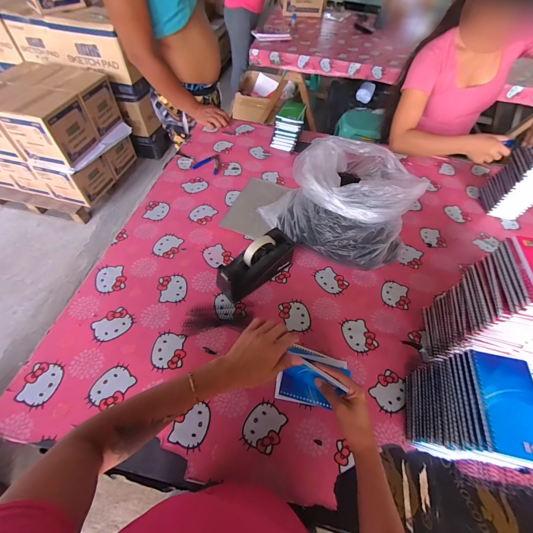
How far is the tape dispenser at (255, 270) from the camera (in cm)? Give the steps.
Opposite edges: (220, 291), (290, 239)
True span ≈ 21.9 cm
Span in the image = √((290 − 220)² + (291 − 239)²) = 87 px
Focal length ≈ 270 px
Distance = focal length × true span / span in the image = 270 × 21.9 / 87 = 68.0 cm
